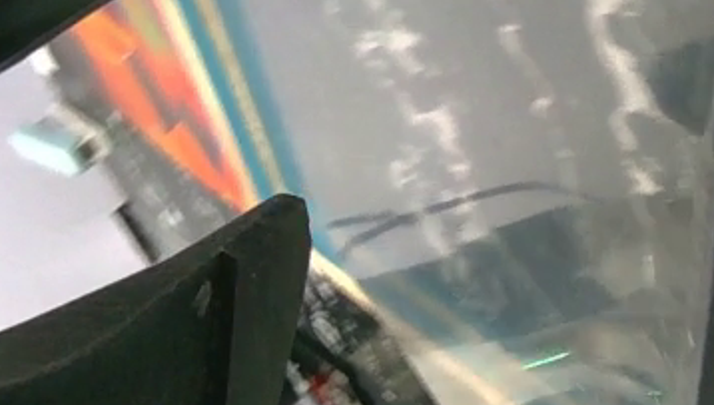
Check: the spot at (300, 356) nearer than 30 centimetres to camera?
No.
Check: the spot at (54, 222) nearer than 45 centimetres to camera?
No.
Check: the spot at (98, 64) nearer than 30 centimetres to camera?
No.
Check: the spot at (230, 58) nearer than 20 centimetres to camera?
No.
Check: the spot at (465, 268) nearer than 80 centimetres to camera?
Yes.
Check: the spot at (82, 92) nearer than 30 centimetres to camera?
No.
